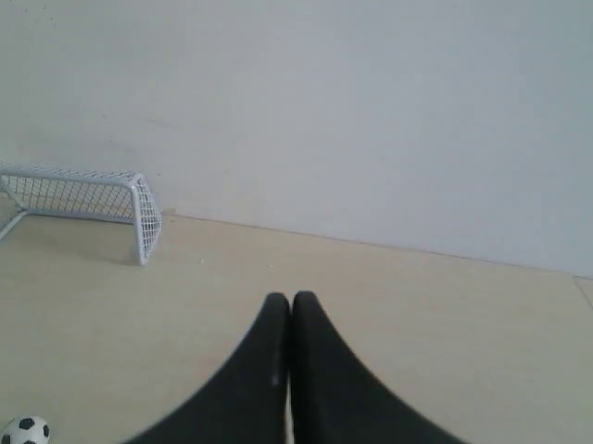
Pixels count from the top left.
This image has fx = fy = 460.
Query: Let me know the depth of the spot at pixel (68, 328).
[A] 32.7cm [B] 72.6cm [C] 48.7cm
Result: [C]
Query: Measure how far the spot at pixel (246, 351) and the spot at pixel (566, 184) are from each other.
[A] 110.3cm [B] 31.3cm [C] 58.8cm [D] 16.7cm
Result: [C]
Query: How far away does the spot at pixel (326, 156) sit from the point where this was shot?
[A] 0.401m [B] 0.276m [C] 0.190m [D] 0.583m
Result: [D]
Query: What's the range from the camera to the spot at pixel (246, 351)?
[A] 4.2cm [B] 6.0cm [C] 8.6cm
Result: [C]
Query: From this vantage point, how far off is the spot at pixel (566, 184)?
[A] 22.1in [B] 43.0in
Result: [A]
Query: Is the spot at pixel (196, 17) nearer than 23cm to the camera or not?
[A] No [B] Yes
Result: [A]
